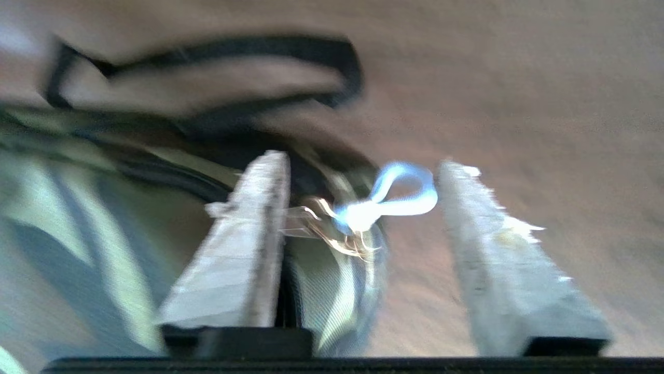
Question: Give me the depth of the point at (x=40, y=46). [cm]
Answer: 43.7 centimeters.

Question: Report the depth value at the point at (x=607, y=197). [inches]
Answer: 8.1 inches.

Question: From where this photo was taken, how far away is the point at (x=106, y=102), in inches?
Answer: 14.1 inches.

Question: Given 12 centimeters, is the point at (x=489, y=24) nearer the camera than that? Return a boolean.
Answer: False

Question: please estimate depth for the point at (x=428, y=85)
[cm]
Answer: 24.3 centimeters.

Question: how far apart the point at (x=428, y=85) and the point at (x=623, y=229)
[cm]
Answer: 15.4 centimeters.

